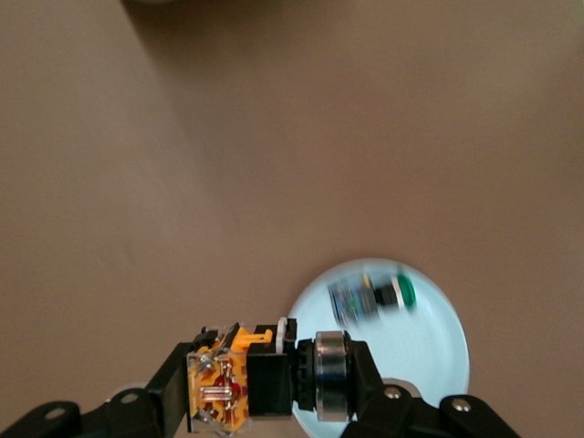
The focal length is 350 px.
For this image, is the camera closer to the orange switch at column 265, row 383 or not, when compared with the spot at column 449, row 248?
yep

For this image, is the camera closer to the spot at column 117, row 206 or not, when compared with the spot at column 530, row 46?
yep

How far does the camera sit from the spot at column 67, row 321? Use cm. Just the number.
33.8

